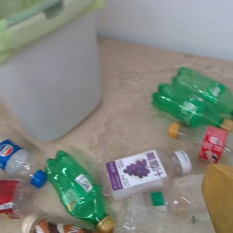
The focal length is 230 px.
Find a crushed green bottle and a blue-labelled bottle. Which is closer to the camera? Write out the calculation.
Crushed green bottle: pixel (74, 186), depth ≈ 39.2 cm
Blue-labelled bottle: pixel (13, 157), depth ≈ 43.4 cm
Comparison: 39.2 < 43.4
Closer to the camera: crushed green bottle
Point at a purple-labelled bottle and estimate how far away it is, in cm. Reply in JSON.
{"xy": [141, 172], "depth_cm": 38.7}
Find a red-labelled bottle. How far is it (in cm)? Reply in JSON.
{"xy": [212, 144], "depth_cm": 38.1}
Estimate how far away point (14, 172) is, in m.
0.430
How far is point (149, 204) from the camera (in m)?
0.350
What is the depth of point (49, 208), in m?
0.409
